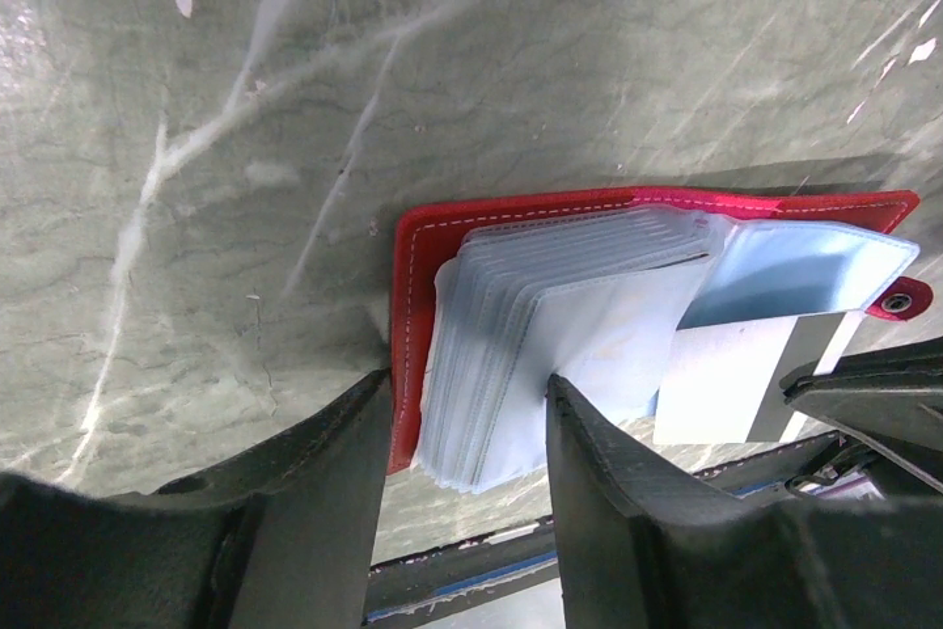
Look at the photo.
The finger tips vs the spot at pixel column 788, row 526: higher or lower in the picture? In the picture, the finger tips appear higher than the spot at pixel column 788, row 526.
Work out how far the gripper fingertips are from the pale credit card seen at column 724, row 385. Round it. roughly 9 centimetres
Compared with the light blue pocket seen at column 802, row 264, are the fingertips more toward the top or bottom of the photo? The fingertips are closer to the bottom edge than the light blue pocket seen at column 802, row 264.
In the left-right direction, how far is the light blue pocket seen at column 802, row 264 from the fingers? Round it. I'd say 9 centimetres to the right.
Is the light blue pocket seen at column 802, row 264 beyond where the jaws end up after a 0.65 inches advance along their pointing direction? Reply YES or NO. YES
